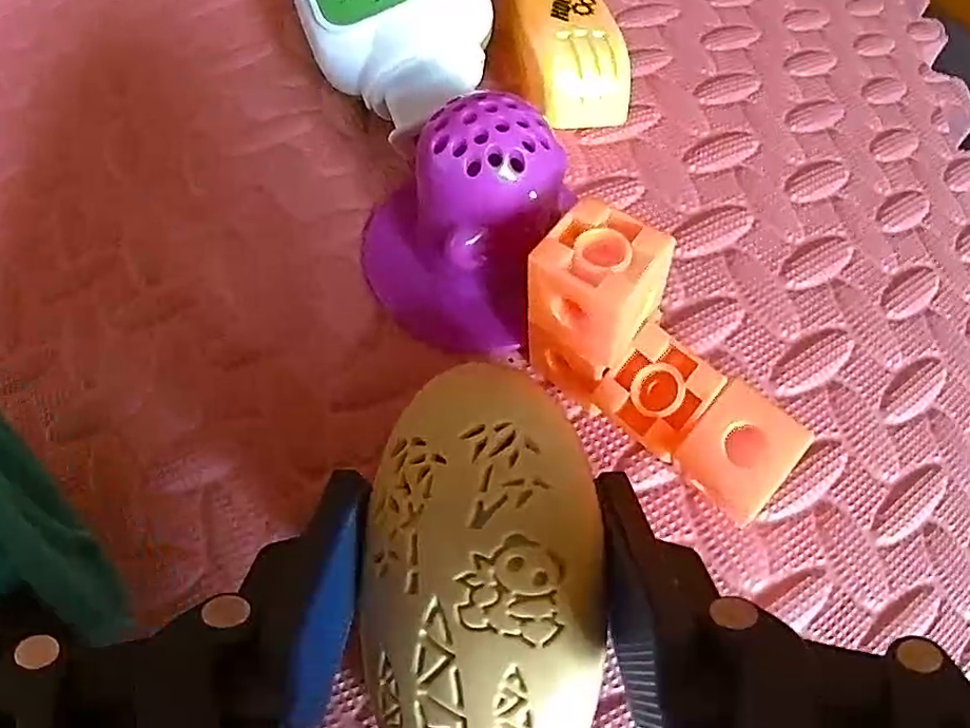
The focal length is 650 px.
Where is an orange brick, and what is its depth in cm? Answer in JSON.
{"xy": [599, 268], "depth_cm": 11.0}
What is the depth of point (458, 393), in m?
0.114
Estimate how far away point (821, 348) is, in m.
0.146
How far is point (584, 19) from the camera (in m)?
0.160
